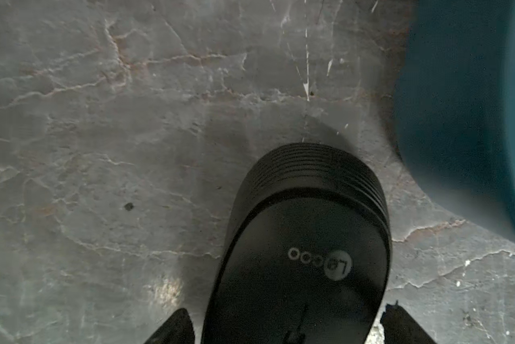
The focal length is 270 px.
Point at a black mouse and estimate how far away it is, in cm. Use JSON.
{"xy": [301, 278], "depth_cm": 8.3}
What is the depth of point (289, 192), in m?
0.083
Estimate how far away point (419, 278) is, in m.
0.122
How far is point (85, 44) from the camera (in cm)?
9.8
